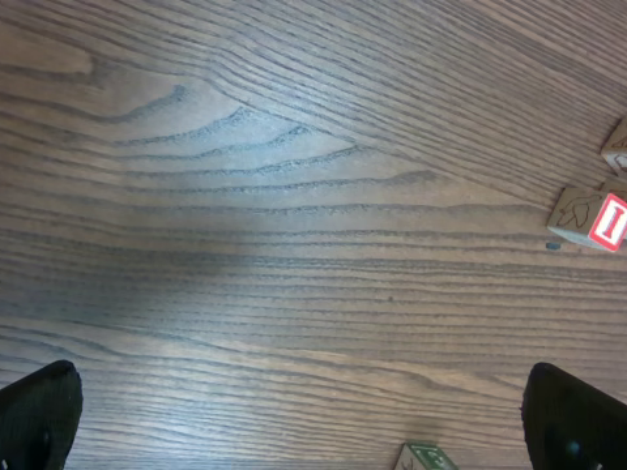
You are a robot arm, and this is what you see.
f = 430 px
Q: how about point (281,283), is it farther than 10 cm from the camera
A: Yes
Q: distance camera point (37,384)
(in cm)
A: 7.8 cm
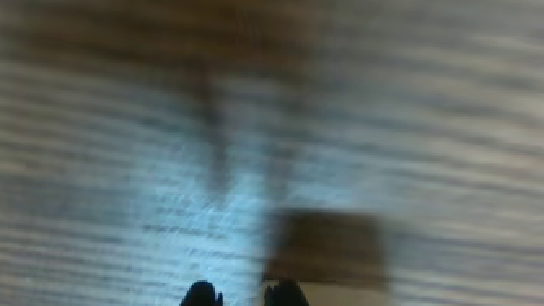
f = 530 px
Q: how about point (72,145), is it farther than 19 cm from the camera
A: No
Q: distance camera point (166,25)
(in cm)
A: 9.1 cm
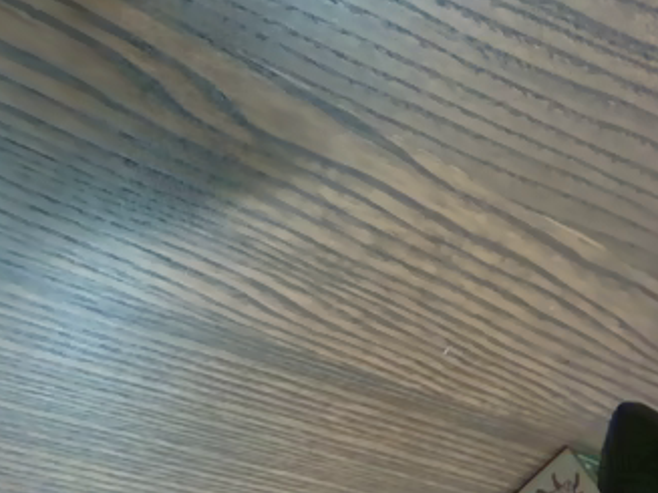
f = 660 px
Q: how about point (57,234), is it farther than 7.8 cm from the camera
A: Yes
Q: distance camera point (89,196)
(in cm)
A: 15.5 cm
